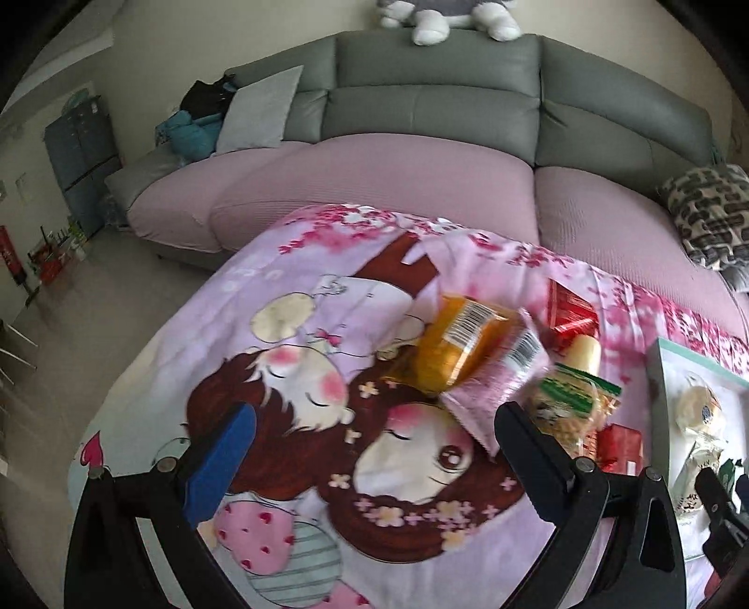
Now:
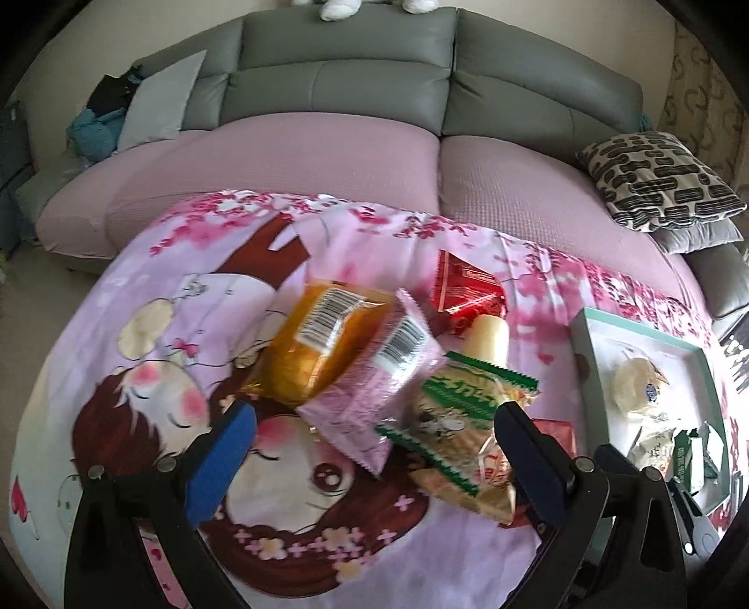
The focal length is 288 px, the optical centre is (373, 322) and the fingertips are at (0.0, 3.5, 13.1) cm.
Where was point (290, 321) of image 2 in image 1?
[430, 324]
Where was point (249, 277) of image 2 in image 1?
[388, 284]
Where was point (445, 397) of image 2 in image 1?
[555, 394]
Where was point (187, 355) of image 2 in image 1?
[331, 344]
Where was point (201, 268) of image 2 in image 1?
[337, 271]
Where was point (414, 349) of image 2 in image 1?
[532, 356]
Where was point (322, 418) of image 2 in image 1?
[461, 403]
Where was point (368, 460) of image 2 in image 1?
[488, 443]
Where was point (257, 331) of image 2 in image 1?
[396, 331]
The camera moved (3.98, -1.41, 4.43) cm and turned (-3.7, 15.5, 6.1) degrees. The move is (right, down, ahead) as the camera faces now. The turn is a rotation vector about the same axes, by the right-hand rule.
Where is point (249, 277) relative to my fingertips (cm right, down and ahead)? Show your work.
In image 1: (388, 284)
Lens distortion: too large to triangulate
Estimated depth ≈ 23.1 cm
Right of the camera ≈ -10.7 cm
Down from the camera ≈ -3.9 cm
From the fingertips = (right, down, depth) - fingertips = (-10.7, -3.9, 23.1) - (0.0, 3.5, 13.1) = (-10.7, -7.4, 10.0) cm
Is that point where the fingertips would close? no
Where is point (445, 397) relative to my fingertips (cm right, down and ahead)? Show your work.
In image 1: (555, 394)
Lens distortion: too large to triangulate
Estimated depth ≈ 14.4 cm
Right of the camera ≈ 3.8 cm
Down from the camera ≈ 3.9 cm
From the fingertips = (right, down, depth) - fingertips = (3.8, 3.9, 14.4) - (0.0, 3.5, 13.1) = (3.8, 0.4, 1.3) cm
Is that point where the fingertips would close? maybe
